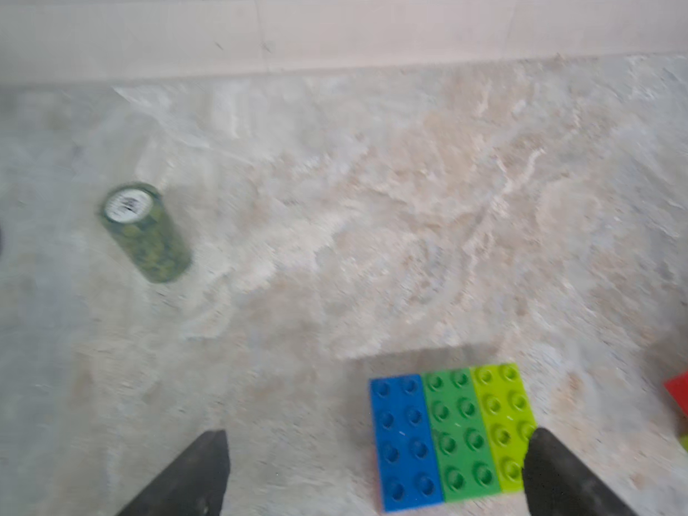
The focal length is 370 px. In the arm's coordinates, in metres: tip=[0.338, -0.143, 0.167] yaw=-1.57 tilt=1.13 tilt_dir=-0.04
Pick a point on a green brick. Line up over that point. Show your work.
Green brick: at (459, 435)
Spot straight below the gripper: (354, 497)
Offset right in the image ≈ 0.056 m
Offset up in the image ≈ 0.025 m
Image right, in the arm's axes = (cos(yaw), sin(yaw)) = (cos(-1.57), sin(-1.57)) = (0.001, -1.000)
Image up, in the arm's axes = (-sin(yaw), cos(yaw)) = (1.000, 0.001)
Move = offset right · image right + offset up · image up = 0.056 · (0.001, -1.000) + 0.025 · (1.000, 0.001) = (0.025, -0.056) m
Target = tip + move = (0.338, -0.143) + (0.025, -0.056) = (0.363, -0.199) m
Distance to move = √(0.025² + (-0.056)²) = 0.061 m
Already lined up (within 0.02 m)? 0.061 ≥ 0.02, so no
